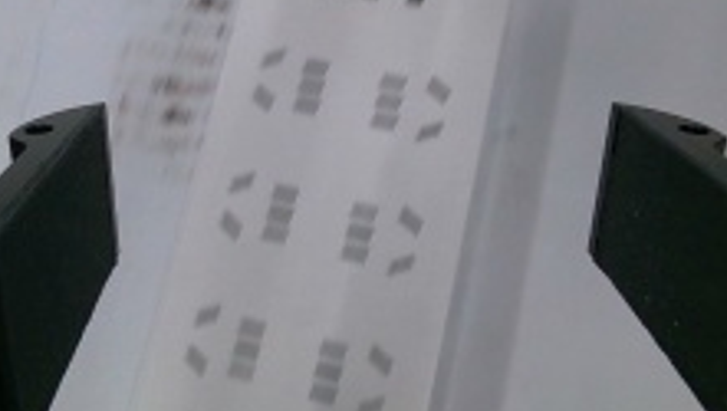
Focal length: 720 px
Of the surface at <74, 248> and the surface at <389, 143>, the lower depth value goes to the surface at <74, 248>.
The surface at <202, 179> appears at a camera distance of 0.223 m.
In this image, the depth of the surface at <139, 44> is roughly 0.260 m.
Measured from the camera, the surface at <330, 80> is 0.226 m away.
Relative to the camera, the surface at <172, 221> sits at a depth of 0.251 m.
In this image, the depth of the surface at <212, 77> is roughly 0.257 m.
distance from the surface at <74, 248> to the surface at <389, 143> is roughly 0.145 m
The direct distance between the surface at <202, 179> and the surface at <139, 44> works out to 0.072 m.
